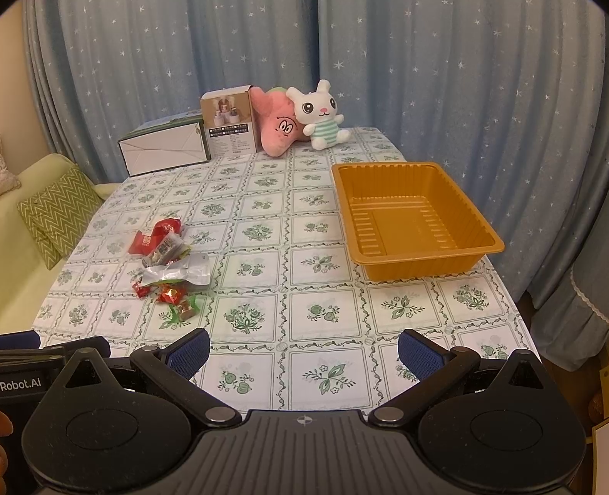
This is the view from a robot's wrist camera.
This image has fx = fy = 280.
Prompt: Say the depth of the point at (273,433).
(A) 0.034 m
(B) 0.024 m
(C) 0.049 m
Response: (C) 0.049 m

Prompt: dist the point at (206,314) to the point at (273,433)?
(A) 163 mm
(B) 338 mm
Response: (B) 338 mm

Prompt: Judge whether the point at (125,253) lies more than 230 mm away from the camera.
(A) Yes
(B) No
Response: (A) Yes

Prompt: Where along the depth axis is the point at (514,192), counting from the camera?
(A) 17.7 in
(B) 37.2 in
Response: (B) 37.2 in

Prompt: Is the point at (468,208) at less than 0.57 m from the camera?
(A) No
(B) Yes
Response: (B) Yes

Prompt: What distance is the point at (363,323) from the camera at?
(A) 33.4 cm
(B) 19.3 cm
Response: (A) 33.4 cm

